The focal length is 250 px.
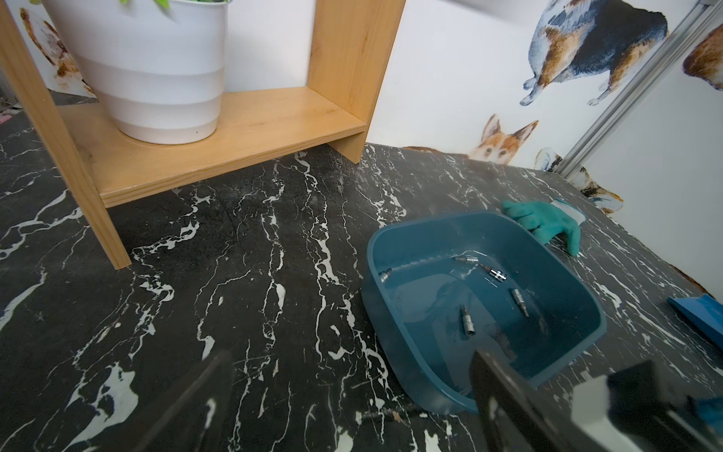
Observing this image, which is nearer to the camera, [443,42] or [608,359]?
[608,359]

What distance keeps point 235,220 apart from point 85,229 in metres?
0.135

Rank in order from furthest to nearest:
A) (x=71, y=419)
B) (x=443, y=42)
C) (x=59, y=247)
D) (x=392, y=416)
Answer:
(x=443, y=42) → (x=59, y=247) → (x=71, y=419) → (x=392, y=416)

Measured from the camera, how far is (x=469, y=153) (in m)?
0.653

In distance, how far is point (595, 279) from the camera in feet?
1.354

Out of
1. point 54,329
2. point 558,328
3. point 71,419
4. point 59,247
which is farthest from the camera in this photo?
point 558,328

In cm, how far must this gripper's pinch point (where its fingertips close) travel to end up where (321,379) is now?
14.1

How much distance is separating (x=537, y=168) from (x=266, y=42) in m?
0.768

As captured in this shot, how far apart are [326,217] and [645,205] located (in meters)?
0.783

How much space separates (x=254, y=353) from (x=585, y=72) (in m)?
0.816

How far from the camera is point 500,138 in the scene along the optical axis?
2.107 feet

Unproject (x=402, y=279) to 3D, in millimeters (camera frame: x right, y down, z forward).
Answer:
(58, 66, 302)

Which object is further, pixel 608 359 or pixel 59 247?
pixel 608 359

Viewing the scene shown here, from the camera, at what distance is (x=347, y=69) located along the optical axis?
41.1 cm

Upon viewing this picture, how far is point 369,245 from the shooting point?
0.240m

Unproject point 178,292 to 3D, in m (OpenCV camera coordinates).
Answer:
(-0.161, 0.061, 0.231)

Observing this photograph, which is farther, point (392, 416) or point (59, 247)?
point (59, 247)

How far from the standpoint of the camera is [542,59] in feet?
1.741

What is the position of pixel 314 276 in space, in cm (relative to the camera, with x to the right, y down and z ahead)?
(-4.4, 5.7, 27.9)

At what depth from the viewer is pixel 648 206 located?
0.602 meters

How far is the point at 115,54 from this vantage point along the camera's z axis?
0.183 m

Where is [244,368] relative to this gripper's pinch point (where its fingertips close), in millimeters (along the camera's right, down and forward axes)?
(-88, 61, 109)

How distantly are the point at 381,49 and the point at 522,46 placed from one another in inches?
13.66

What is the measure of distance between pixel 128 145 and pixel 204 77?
0.306 feet

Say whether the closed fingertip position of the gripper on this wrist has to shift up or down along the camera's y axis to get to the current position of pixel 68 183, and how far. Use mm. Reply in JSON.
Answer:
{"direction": "up", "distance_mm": 74}

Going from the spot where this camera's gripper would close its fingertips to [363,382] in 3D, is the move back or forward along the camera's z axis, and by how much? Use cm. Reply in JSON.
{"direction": "forward", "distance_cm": 12.3}

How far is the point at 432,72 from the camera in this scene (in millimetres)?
507
